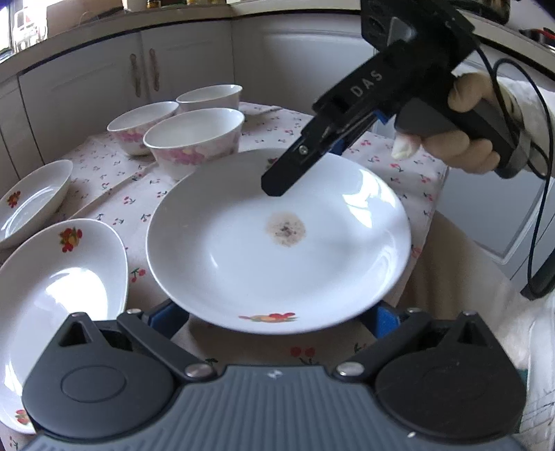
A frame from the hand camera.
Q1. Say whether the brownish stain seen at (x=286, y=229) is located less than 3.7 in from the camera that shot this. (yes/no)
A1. No

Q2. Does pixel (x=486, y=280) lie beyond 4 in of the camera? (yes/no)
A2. Yes

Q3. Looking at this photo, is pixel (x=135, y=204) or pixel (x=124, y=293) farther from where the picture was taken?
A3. It would be pixel (x=135, y=204).

